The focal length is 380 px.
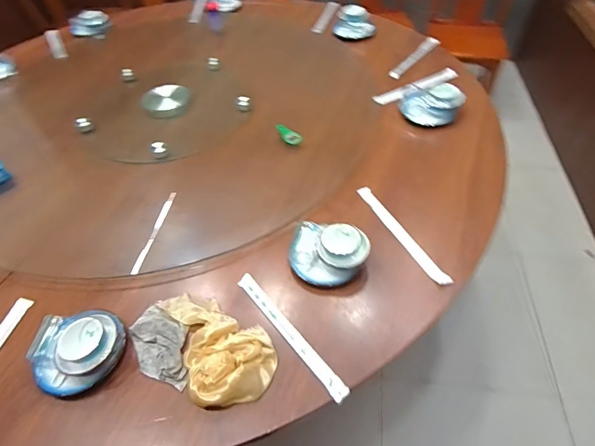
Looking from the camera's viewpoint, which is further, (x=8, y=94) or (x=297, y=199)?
(x=8, y=94)

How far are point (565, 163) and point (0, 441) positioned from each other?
2283 millimetres

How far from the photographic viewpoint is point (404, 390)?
1.332 m

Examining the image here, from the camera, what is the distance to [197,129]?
3.779 feet

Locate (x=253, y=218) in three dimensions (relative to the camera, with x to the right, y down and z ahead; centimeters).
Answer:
(-10.6, -1.0, 92.8)

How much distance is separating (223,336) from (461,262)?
49.8 cm

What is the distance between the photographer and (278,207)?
3.093 feet

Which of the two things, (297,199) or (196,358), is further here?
(297,199)

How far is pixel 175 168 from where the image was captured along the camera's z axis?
1.048 m

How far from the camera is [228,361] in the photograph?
0.659 meters

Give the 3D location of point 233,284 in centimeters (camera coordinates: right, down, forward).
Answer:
(-13.5, 13.0, 80.3)

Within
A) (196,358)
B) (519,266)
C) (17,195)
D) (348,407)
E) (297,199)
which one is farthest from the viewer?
(519,266)

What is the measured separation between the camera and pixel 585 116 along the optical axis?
177.4 cm

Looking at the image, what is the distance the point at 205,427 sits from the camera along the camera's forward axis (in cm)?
62.9

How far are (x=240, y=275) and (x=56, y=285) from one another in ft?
1.319

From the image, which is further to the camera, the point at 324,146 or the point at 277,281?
the point at 324,146

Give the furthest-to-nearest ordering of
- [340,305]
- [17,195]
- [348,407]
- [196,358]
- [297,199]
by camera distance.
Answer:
[348,407]
[17,195]
[297,199]
[340,305]
[196,358]

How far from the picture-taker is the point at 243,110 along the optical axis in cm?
121.1

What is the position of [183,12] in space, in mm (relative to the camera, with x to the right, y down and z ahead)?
(-534, -990, 1798)

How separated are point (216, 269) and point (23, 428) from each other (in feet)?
1.391

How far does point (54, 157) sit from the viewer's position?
44.61 inches

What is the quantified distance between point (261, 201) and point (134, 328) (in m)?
0.410

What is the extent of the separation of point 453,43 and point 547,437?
1.885 metres
